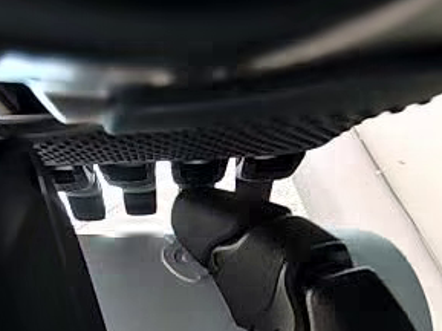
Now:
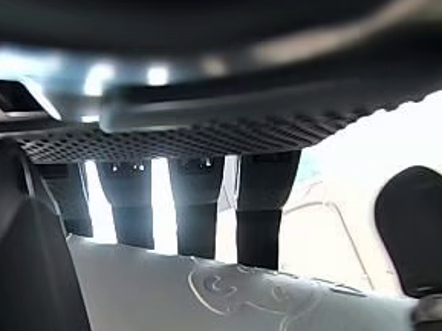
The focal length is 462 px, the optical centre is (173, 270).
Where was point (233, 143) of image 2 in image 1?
on the gripper
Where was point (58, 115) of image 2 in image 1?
on the gripper
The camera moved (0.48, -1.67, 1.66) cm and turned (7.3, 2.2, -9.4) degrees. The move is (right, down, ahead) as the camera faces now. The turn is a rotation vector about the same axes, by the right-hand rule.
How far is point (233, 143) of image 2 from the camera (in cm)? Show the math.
Same point in image 1: it moves with the camera, so can't triangulate
Depth ~ 7.7 cm
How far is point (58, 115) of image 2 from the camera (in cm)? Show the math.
Same point in image 1: it moves with the camera, so can't triangulate
Depth ~ 6.0 cm
